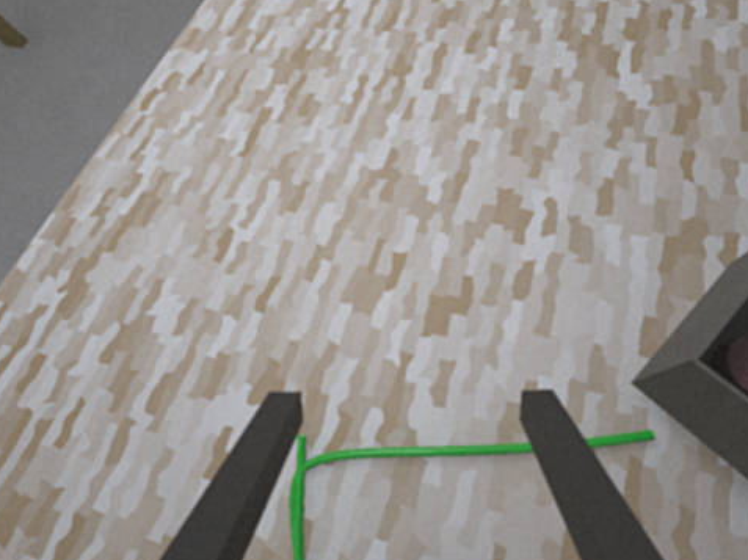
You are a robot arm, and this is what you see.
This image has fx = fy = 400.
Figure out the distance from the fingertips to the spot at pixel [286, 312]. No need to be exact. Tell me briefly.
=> Close to 21 cm.
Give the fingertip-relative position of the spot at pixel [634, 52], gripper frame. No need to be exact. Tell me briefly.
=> 21 cm to the right, 19 cm up and 29 cm forward.
